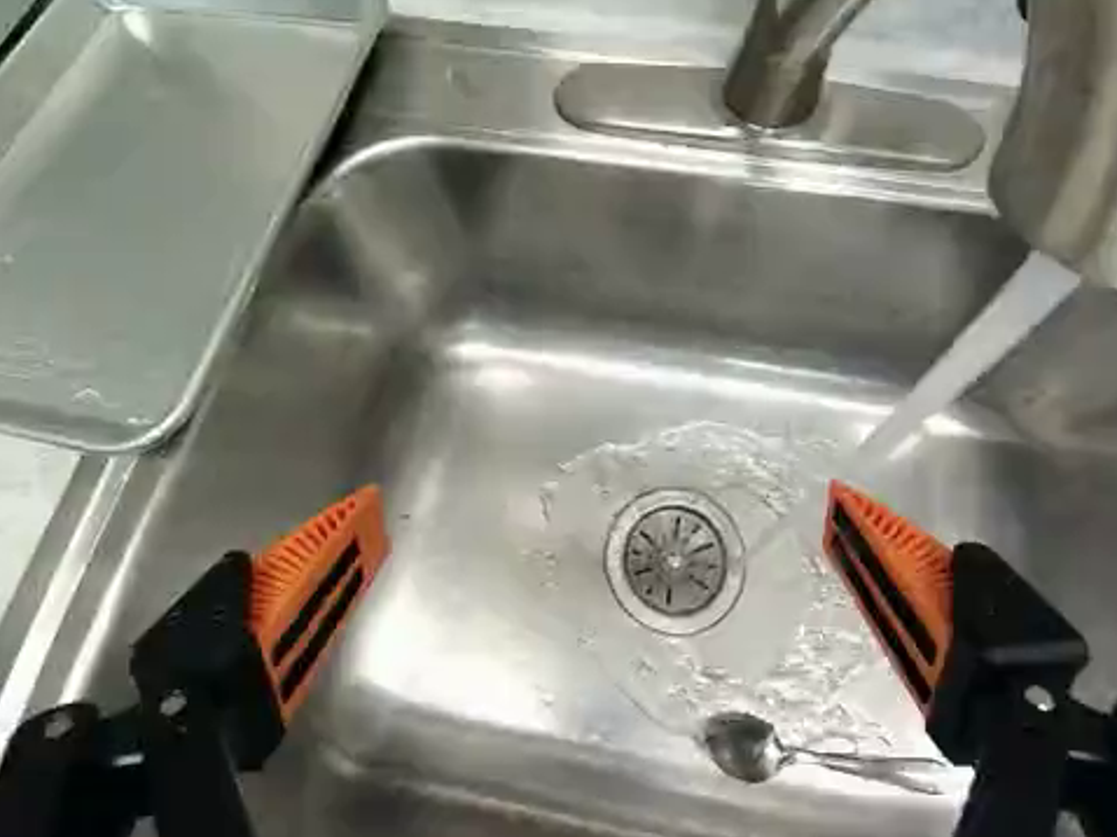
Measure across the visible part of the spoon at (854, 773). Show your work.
Real size ≈ 16.7 cm
Edge pixels: (704, 737), (940, 794)
Size in pixels = √((940 - 704)² + (794 - 737)²) = 243 px
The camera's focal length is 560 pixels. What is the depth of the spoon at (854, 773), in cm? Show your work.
Distance = focal length × real size / size in pixels = 560 × 16.7 / 243 = 38.5 cm
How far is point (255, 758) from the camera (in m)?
0.12
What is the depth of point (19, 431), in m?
0.25
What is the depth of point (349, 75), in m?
0.33
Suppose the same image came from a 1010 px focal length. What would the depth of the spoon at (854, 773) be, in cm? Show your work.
Distance = focal length × real size / size in pixels = 1010 × 16.7 / 243 = 69.4 cm
